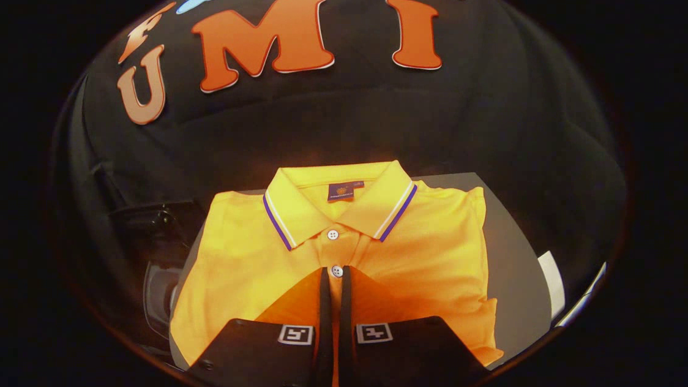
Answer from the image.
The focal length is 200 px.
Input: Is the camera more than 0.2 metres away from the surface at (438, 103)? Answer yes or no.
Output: Yes
